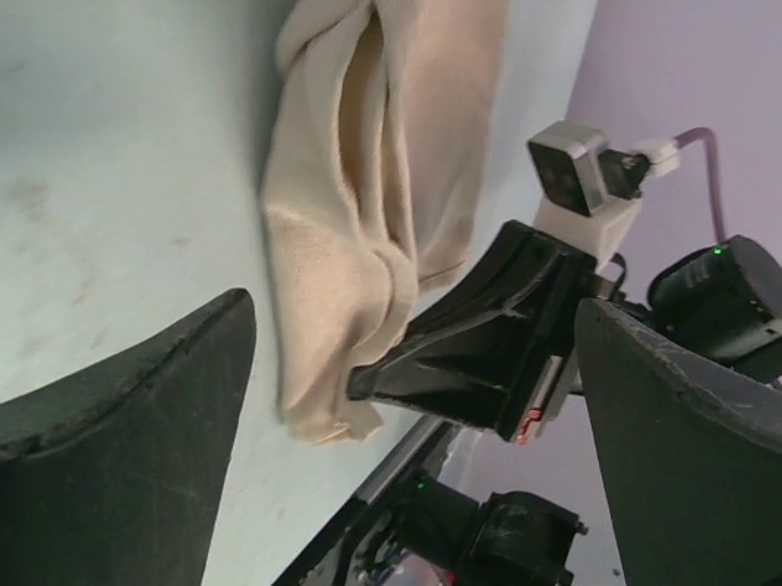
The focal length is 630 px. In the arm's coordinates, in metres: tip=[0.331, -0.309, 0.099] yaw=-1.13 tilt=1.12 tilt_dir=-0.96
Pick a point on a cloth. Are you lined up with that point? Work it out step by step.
Cloth: pixel (390, 40)
Going straight down, the gripper lands at: (137, 209)
Gap right in the picture ≈ 0.086 m
Gap up in the picture ≈ 0.023 m
Picture right, in the arm's axes = (cos(yaw), sin(yaw)) = (cos(-1.13), sin(-1.13)) = (0.427, -0.904)
Picture up, in the arm's axes = (-sin(yaw), cos(yaw)) = (0.904, 0.427)
Move = gap right × picture right + gap up × picture up = 0.086 × (0.427, -0.904) + 0.023 × (0.904, 0.427) = (0.058, -0.068) m
Goal = tip + move = (0.331, -0.309) + (0.058, -0.068) = (0.389, -0.377) m
Length of the move = √(0.058² + (-0.068)²) = 0.089 m
Lined up (within 0.02 m)? 0.089 ≥ 0.02, so no
